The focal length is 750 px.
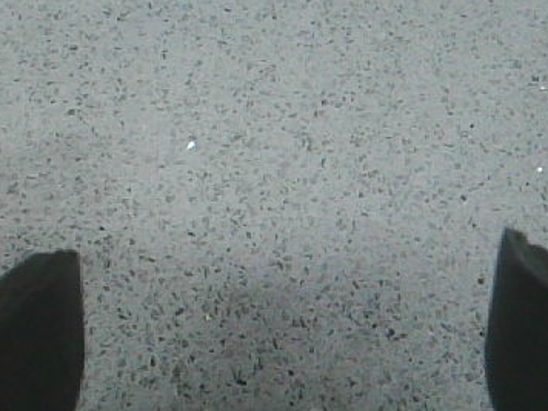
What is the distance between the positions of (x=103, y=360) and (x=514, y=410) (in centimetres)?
19.4

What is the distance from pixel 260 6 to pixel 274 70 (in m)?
0.032

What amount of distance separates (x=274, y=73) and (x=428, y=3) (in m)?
0.079

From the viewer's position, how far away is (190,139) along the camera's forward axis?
0.304 meters

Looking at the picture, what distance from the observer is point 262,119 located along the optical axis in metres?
0.309

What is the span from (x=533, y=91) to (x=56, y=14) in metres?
0.207

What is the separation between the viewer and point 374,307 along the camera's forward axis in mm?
285

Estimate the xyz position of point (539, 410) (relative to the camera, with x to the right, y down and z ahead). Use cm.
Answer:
(3.4, 2.6, 9.9)

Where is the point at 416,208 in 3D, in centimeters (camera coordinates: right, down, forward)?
(5.6, 0.1, 29.9)

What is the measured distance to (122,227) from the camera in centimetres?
29.1

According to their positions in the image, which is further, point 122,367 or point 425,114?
point 425,114

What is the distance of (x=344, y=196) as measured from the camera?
299mm

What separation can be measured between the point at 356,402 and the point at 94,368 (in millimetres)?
92

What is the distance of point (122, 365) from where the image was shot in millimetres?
274

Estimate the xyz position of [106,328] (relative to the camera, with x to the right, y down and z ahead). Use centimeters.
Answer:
(-6.0, 4.3, 27.8)

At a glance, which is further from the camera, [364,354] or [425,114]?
[425,114]

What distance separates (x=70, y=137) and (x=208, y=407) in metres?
0.117

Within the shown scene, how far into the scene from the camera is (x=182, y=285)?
28.4 cm

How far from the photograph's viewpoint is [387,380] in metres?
0.277

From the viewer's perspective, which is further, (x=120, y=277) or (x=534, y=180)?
(x=534, y=180)

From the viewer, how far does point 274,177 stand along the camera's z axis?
0.300m
